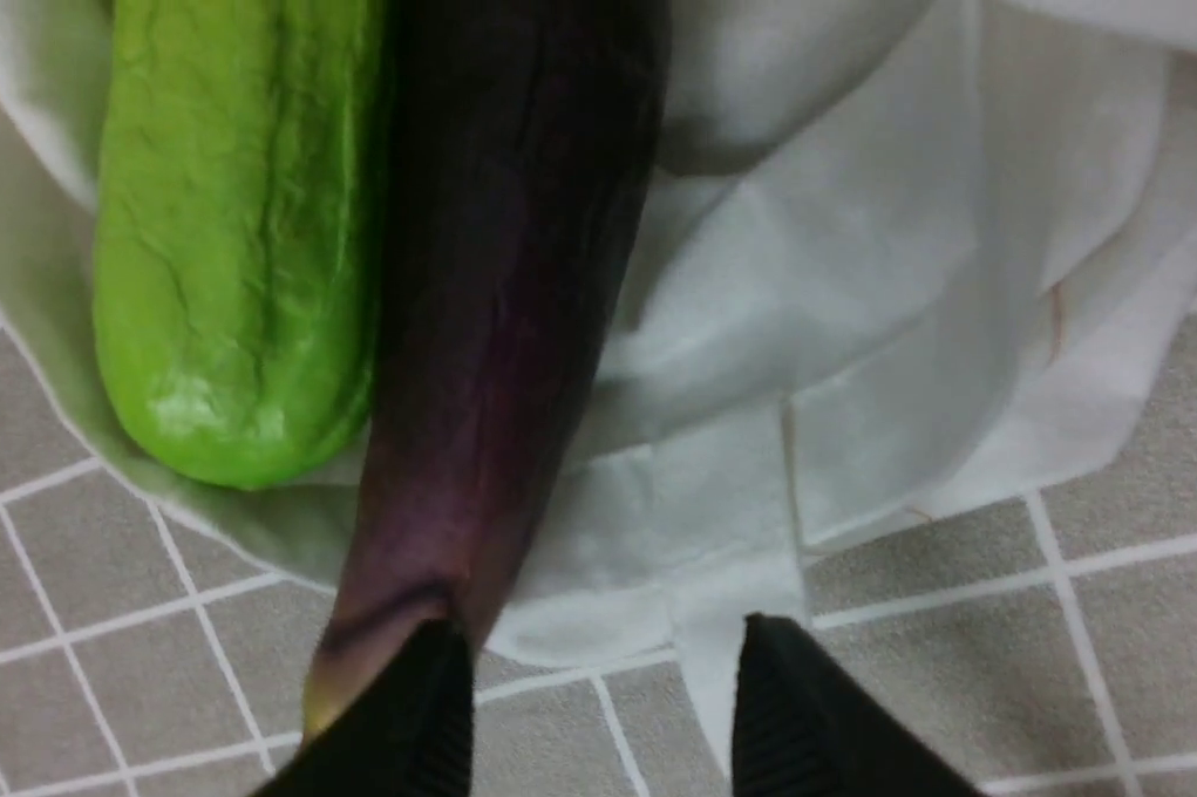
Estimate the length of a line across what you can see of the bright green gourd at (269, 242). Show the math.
Actual size ≈ 4.2 cm
Opposite edges: (96, 231), (377, 249)
Size in pixels = √((377 - 96)² + (249 - 231)²) = 282 px
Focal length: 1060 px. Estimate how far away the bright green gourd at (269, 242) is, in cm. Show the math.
Depth = focal length × actual size / size in pixels = 1060 × 4.2 / 282 = 15.8 cm
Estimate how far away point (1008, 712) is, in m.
0.194
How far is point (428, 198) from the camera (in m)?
0.153
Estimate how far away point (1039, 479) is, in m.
0.168
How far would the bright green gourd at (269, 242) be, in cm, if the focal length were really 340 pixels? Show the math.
Depth = focal length × actual size / size in pixels = 340 × 4.2 / 282 = 5.1 cm
